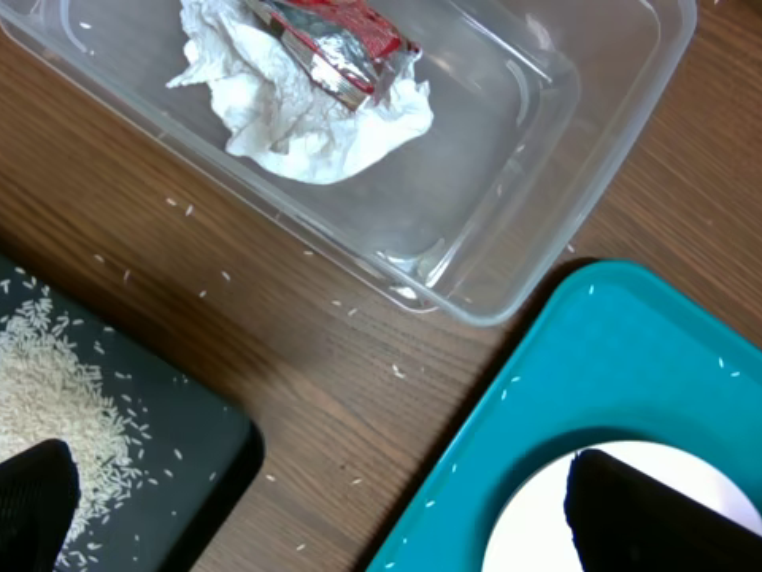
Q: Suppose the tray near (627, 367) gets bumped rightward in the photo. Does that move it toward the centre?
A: no
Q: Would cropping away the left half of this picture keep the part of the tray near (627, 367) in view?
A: yes
